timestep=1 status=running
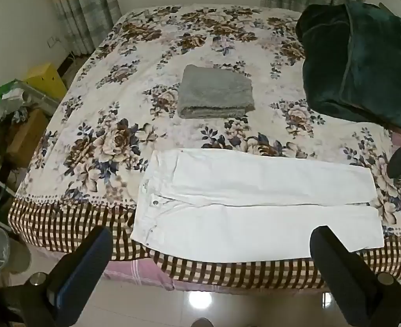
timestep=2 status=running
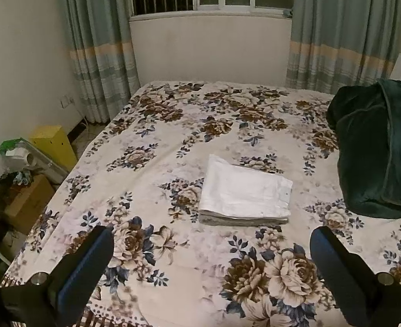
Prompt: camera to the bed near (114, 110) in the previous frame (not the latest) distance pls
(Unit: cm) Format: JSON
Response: {"value_cm": 108.4}

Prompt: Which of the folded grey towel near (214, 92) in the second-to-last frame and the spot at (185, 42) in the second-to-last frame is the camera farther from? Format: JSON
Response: {"value": "spot at (185, 42) in the second-to-last frame"}

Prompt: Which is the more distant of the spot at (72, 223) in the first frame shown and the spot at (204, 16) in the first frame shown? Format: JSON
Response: {"value": "spot at (204, 16) in the first frame shown"}

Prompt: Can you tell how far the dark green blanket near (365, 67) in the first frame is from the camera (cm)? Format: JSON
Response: {"value_cm": 83.7}

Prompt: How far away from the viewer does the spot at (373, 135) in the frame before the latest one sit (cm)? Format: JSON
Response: {"value_cm": 93.1}

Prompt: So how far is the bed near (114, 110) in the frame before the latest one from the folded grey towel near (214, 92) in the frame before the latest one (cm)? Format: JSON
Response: {"value_cm": 48.4}

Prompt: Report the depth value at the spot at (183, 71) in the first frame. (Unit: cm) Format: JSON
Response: {"value_cm": 107.4}

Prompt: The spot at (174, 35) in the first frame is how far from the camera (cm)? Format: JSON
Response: {"value_cm": 139.7}

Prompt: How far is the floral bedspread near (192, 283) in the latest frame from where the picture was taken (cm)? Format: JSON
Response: {"value_cm": 68.9}

